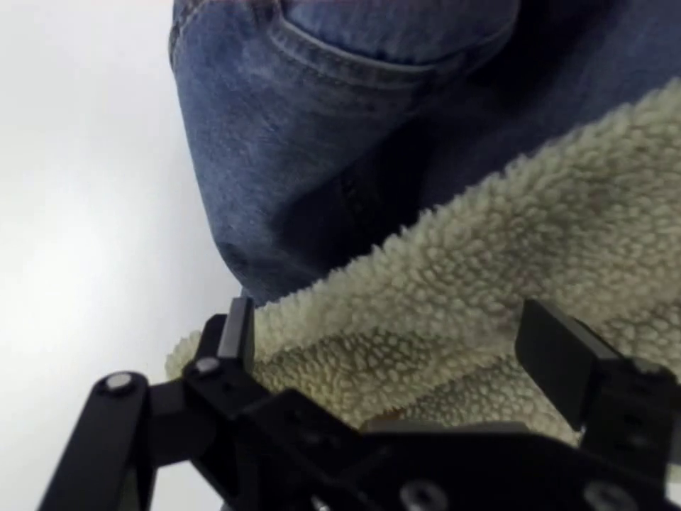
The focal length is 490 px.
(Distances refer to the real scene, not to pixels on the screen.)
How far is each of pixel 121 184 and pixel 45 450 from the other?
23.0cm

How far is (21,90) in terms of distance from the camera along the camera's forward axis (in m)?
0.321

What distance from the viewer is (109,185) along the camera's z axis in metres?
0.317

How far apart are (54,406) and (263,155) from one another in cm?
31.0

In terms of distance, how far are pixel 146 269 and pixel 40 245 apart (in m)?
0.092

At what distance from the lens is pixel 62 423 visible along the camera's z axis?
0.361m

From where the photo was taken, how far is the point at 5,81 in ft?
1.058

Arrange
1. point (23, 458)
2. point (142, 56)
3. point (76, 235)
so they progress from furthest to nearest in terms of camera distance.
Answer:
point (23, 458), point (76, 235), point (142, 56)

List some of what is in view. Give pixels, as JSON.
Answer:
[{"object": "fleece", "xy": [451, 298]}]

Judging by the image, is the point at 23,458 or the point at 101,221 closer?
the point at 101,221

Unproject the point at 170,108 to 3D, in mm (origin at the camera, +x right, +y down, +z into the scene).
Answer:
(-108, -94, 299)

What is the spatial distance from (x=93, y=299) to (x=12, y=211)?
3.65 inches

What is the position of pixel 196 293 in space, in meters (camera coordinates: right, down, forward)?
(-0.096, 0.025, 0.315)

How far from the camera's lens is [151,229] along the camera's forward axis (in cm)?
31.5

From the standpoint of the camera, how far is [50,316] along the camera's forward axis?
0.347m

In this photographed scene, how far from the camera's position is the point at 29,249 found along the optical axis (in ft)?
1.120

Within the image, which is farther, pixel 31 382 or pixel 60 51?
pixel 31 382

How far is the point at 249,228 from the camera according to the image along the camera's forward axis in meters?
0.196
